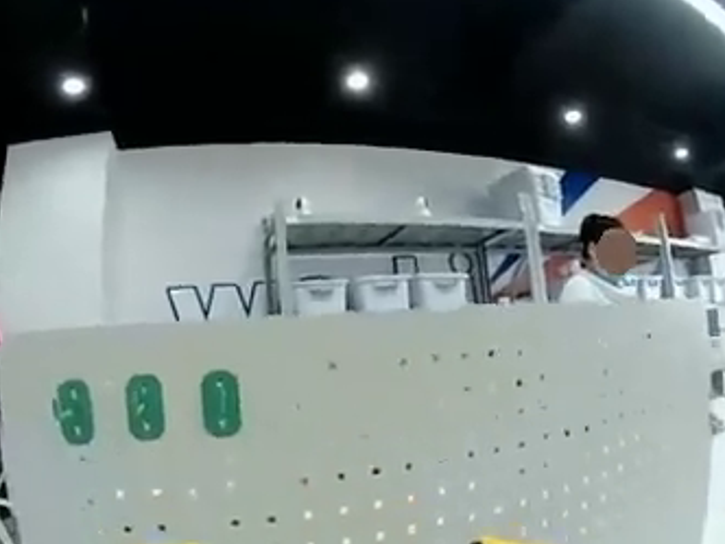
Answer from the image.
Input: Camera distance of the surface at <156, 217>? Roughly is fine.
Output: approx. 2.6 m
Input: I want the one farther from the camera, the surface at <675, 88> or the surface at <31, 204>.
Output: the surface at <675, 88>
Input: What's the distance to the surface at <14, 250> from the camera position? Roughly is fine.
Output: approx. 2.1 m
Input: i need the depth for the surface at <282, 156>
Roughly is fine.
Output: approx. 3.0 m
